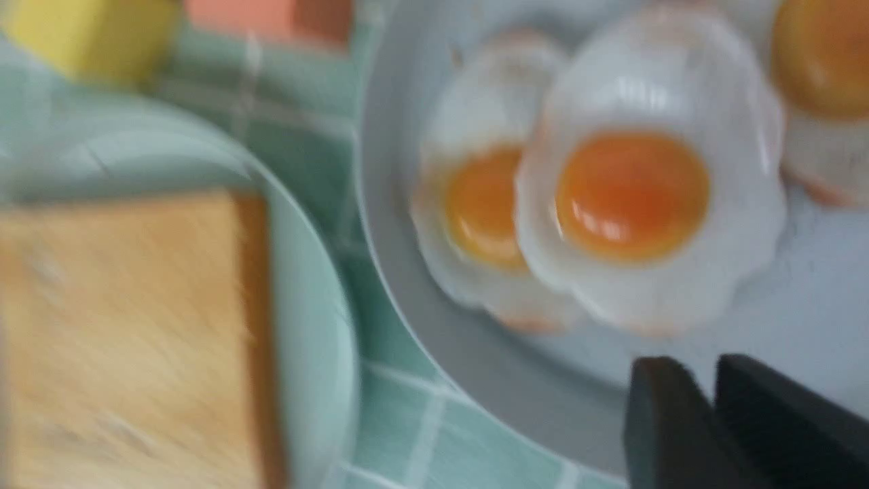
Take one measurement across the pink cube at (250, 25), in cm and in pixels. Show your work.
Real size: about 4.9 cm
Endpoints: (195, 25), (352, 25)
Size in the image = 352 - 195 = 157 px
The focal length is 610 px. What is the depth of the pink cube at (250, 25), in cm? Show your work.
Distance = focal length * real size / size in the image = 610 * 4.9 / 157 = 19.0 cm
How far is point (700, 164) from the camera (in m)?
0.172
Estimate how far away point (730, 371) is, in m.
0.101
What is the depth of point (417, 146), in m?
0.200
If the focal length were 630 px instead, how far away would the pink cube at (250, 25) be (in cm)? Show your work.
Distance = focal length * real size / size in the image = 630 * 4.9 / 157 = 19.7 cm
